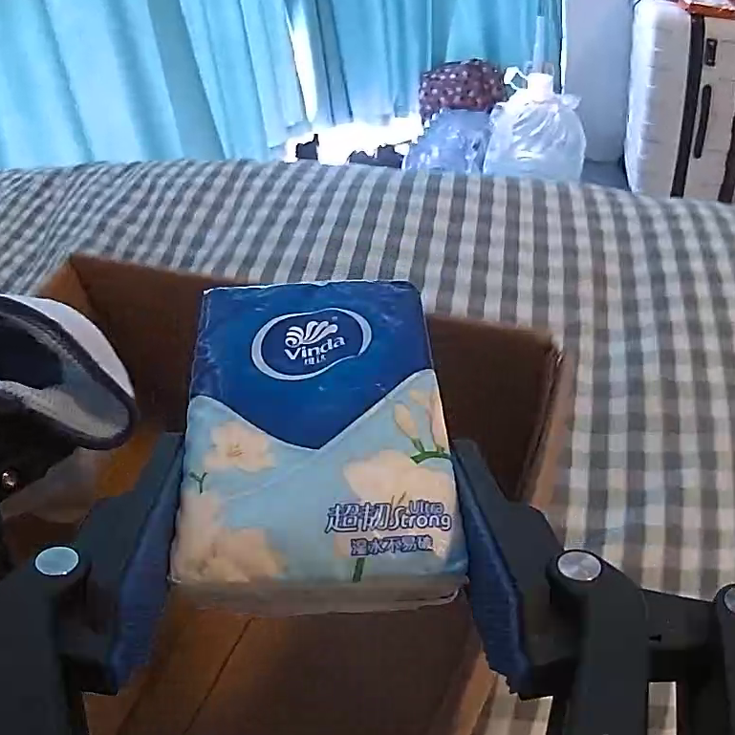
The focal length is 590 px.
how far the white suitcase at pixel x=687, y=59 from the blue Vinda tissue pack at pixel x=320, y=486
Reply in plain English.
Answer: I'd say 159.3 cm.
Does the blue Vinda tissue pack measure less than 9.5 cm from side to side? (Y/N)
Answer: Y
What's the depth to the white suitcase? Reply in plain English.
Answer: Roughly 120.4 cm.
